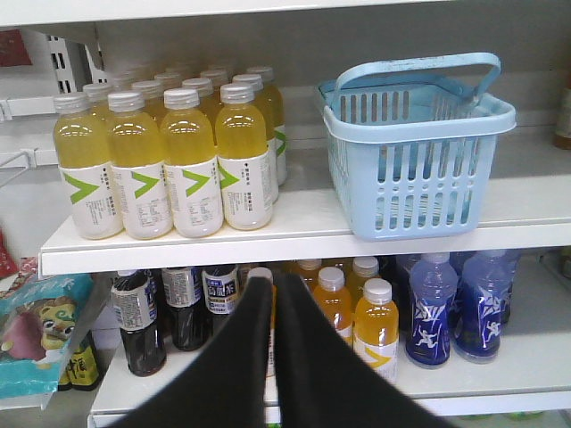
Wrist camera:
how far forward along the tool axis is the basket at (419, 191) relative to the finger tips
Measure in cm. That'd be 36.0 centimetres.
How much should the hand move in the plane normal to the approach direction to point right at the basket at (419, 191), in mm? Shift 169 millimetres right and 106 millimetres down.
